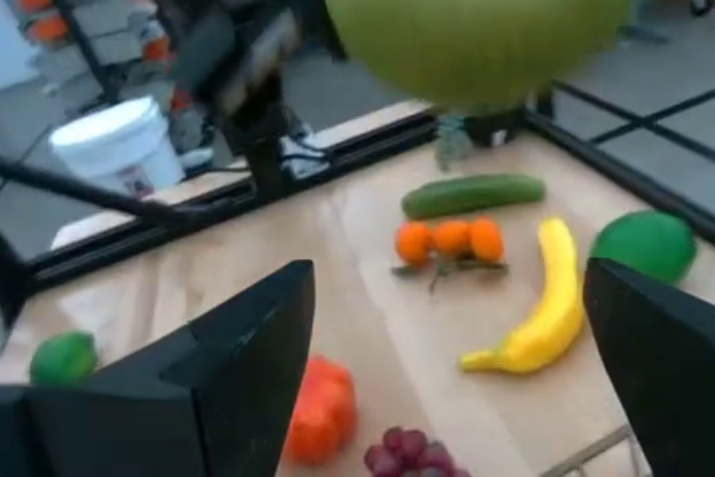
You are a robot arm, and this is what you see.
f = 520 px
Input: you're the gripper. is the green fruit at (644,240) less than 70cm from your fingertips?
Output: Yes
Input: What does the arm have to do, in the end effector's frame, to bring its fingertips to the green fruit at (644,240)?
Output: Right 18.7cm, then down 12.9cm, then forward 27.9cm
